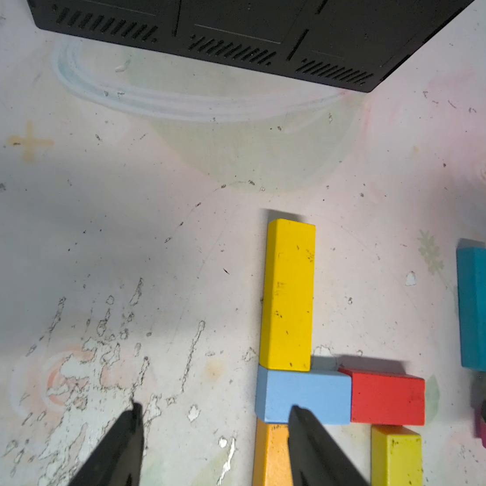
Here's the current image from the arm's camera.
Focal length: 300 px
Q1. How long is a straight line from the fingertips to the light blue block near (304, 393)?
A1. approx. 111 mm

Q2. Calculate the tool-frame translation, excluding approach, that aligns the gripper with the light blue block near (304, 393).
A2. 54 mm to the right, then 75 mm down

